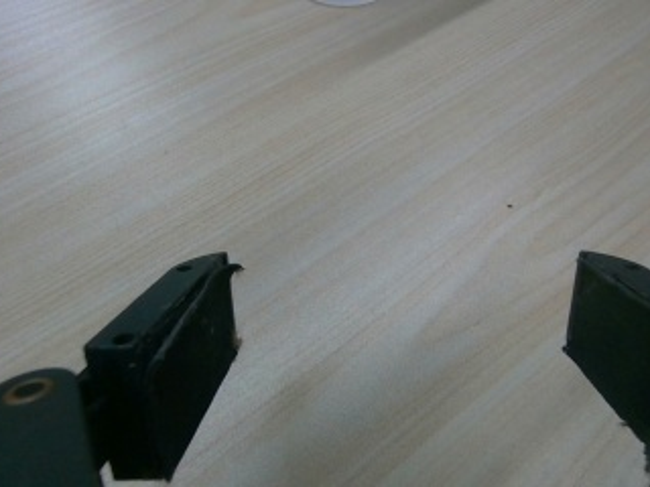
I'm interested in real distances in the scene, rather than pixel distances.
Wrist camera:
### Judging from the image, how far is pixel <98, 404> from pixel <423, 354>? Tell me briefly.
The distance separating pixel <98, 404> and pixel <423, 354> is roughly 9.2cm.

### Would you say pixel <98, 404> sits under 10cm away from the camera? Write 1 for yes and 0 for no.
1

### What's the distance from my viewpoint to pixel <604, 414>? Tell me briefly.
The camera sees pixel <604, 414> at a depth of 12.0cm.

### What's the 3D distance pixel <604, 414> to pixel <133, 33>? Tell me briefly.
Straight-line distance, pixel <604, 414> to pixel <133, 33>: 24.5cm.

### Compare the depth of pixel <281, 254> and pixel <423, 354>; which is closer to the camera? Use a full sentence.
Comparing pixel <281, 254> and pixel <423, 354>, the smaller distance from the camera belongs to pixel <423, 354>.

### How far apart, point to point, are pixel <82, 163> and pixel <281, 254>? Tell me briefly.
The distance from pixel <82, 163> to pixel <281, 254> is 8.9cm.

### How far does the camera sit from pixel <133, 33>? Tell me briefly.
Pixel <133, 33> is at a depth of 21.5cm.

